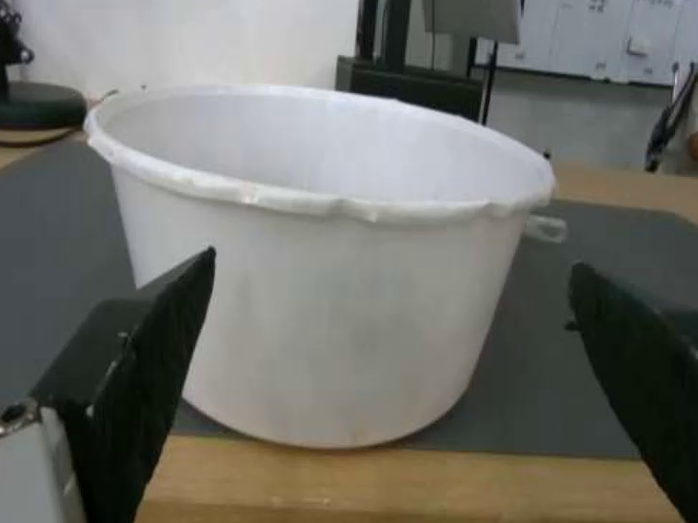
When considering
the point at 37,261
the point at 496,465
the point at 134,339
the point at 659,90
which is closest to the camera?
the point at 134,339

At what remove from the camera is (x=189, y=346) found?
0.385 ft

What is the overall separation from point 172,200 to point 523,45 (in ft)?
9.650

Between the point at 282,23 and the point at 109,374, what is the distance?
75.1 cm

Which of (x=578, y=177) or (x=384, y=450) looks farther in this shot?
(x=578, y=177)

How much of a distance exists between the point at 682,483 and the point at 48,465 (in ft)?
0.347

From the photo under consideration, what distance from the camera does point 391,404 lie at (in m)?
0.205

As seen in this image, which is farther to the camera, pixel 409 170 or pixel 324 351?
pixel 409 170

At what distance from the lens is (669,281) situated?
40.5cm

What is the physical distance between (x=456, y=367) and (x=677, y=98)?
2.381m

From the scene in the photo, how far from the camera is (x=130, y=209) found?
19.5 cm

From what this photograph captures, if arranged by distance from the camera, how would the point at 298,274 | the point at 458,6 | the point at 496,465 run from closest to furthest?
the point at 298,274 → the point at 496,465 → the point at 458,6

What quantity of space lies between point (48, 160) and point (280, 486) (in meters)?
0.429

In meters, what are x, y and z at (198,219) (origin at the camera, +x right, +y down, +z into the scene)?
(-0.055, -0.012, 0.169)

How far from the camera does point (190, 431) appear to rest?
21.3 cm

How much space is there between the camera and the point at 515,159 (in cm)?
25.5

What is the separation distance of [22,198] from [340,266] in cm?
35.7

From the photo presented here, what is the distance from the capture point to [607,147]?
3.083 m

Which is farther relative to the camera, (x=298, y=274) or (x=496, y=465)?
(x=496, y=465)

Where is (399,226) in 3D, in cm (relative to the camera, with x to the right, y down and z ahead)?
(1.8, -0.9, 16.4)

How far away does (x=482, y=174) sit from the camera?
0.921 ft

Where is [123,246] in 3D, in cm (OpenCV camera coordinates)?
(-16.7, -0.8, 34.5)

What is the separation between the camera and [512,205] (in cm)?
17.9
